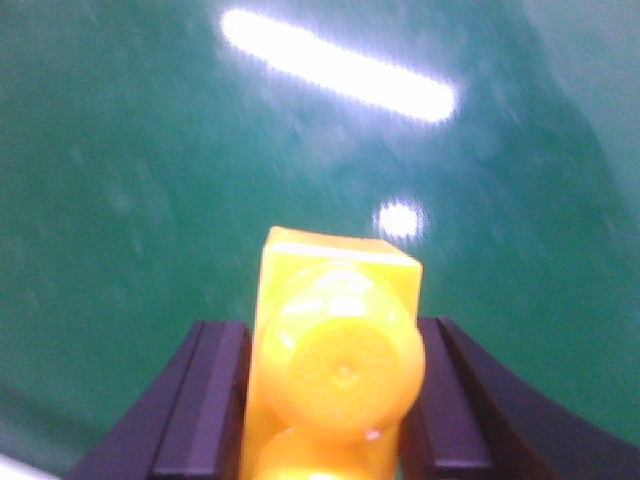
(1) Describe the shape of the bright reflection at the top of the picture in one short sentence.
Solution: It is a long, straight bar with rounded ends.
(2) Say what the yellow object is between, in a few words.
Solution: The two dark gripper fingers
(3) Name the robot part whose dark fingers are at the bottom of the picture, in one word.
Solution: Gripper
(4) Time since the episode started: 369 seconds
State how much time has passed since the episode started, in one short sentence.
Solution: 369 seconds have passed since the episode started.
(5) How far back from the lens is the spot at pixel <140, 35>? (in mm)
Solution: 343
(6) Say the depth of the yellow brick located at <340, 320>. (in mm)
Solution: 80
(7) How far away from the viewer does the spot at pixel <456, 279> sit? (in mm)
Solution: 311
